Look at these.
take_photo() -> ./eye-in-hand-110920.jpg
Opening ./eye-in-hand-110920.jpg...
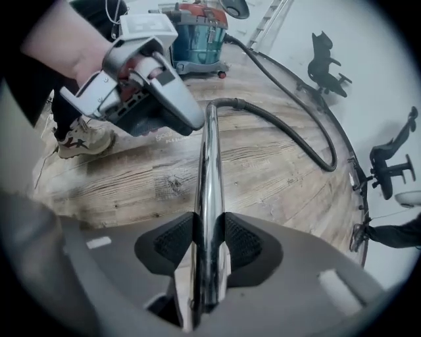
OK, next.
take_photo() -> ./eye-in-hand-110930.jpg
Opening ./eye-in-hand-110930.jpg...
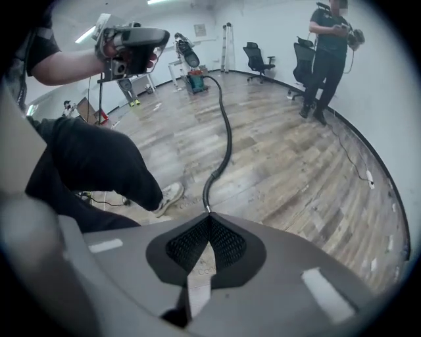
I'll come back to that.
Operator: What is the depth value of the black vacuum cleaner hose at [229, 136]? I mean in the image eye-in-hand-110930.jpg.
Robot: Approximately 84.7 centimeters.
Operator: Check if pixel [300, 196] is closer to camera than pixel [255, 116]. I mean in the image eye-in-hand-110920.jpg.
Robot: Yes.
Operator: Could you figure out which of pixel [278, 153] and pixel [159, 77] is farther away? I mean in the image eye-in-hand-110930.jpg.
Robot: Pixel [159, 77].
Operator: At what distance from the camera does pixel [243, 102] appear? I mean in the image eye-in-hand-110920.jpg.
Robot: Approximately 39.6 centimeters.
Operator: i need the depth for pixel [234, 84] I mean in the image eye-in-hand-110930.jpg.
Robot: Approximately 182.1 centimeters.
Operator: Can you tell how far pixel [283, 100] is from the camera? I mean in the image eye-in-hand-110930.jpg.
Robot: Approximately 122.1 centimeters.
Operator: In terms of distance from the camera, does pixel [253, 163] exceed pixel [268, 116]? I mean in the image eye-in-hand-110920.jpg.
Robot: No.
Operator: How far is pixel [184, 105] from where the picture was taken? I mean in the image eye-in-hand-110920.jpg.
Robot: Approximately 12.2 centimeters.
